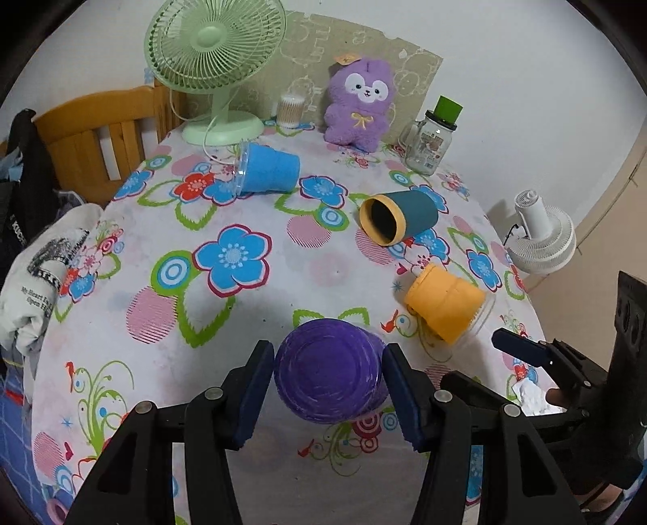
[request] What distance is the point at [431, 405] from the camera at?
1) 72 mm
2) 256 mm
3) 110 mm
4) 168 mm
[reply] 1
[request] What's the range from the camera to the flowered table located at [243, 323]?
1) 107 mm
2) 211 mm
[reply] 2
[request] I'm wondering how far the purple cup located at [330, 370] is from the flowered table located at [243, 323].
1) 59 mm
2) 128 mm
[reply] 2
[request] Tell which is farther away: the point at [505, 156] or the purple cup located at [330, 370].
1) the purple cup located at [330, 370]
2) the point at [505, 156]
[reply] 2
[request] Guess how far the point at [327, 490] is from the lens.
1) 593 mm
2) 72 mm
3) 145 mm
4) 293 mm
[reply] 3
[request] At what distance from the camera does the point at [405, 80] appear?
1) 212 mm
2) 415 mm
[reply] 2
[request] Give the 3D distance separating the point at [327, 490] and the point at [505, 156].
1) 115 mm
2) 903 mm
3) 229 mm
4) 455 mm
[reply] 2
